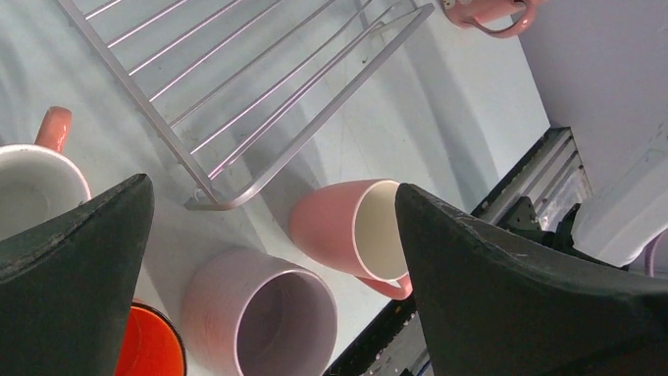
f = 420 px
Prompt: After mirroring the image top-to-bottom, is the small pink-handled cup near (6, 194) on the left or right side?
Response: left

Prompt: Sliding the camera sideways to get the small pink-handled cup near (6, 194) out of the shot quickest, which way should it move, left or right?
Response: right

